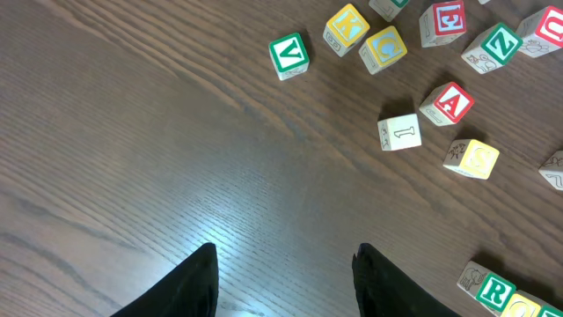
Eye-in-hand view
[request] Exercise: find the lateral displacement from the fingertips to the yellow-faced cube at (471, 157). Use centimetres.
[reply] right 18 centimetres
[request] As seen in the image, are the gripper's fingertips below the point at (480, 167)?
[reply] yes
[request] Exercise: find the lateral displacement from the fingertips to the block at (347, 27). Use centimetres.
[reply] right 6 centimetres
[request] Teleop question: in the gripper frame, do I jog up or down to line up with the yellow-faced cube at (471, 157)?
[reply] down
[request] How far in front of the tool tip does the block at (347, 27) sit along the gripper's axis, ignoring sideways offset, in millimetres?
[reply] 219 millimetres
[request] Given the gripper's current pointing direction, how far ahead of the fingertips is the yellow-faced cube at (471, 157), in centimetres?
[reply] 17 centimetres
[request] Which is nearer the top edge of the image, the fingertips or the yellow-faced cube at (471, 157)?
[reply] the yellow-faced cube at (471, 157)
